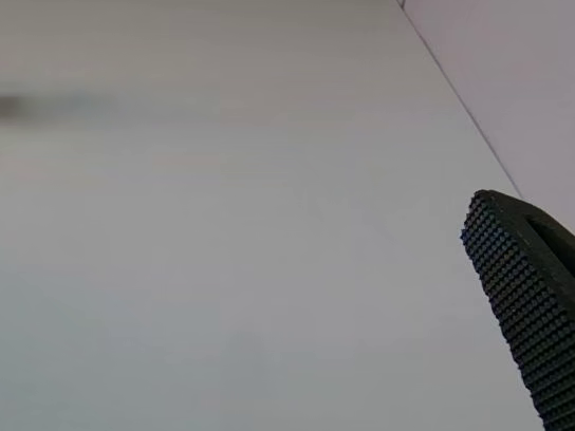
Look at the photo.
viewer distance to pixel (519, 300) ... 12 centimeters
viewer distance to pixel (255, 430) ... 30 centimeters
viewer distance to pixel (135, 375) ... 31 centimeters
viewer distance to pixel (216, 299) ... 37 centimeters
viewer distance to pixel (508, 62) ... 53 centimeters
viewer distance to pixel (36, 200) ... 42 centimeters
